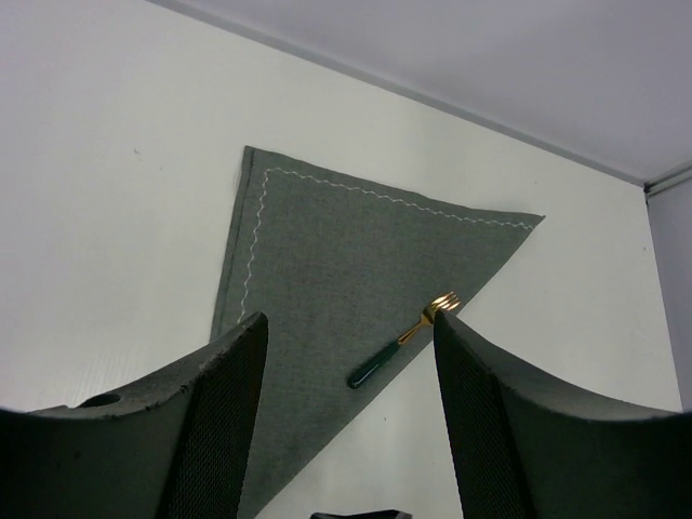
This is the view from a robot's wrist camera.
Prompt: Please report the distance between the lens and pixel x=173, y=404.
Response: 2.9 inches

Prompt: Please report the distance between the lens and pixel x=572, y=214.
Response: 29.7 inches

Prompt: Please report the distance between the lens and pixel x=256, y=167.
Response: 21.5 inches

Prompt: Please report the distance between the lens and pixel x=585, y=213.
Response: 30.3 inches

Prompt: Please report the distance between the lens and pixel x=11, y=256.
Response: 16.5 inches

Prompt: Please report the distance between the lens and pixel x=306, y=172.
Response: 22.5 inches

